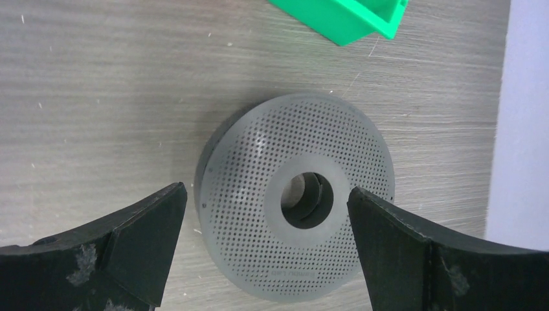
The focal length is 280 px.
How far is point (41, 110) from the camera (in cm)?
24.1
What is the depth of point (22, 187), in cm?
24.3
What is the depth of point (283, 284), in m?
0.263
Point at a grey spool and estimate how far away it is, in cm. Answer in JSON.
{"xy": [303, 134], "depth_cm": 25.2}
